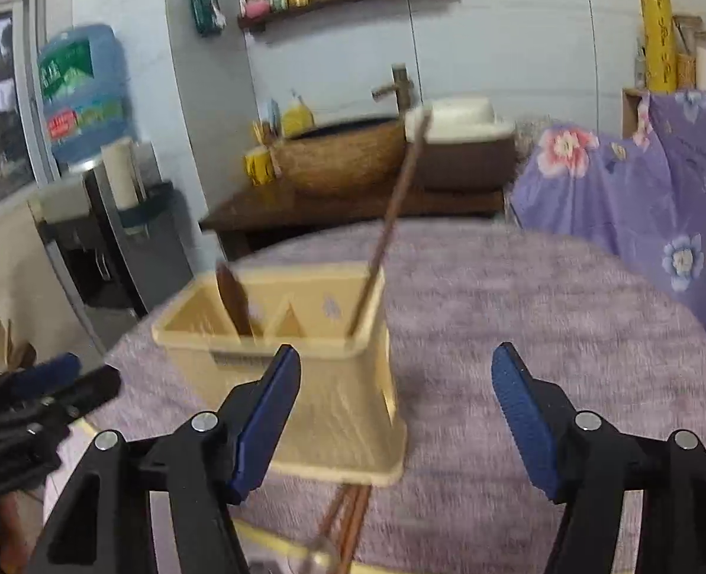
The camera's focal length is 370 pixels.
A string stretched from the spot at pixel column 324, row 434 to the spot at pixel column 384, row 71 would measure 1.113 m.
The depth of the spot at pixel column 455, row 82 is 0.975 m.
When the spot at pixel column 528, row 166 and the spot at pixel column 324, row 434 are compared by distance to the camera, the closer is the spot at pixel column 324, row 434.
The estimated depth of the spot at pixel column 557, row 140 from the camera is 0.628 m.
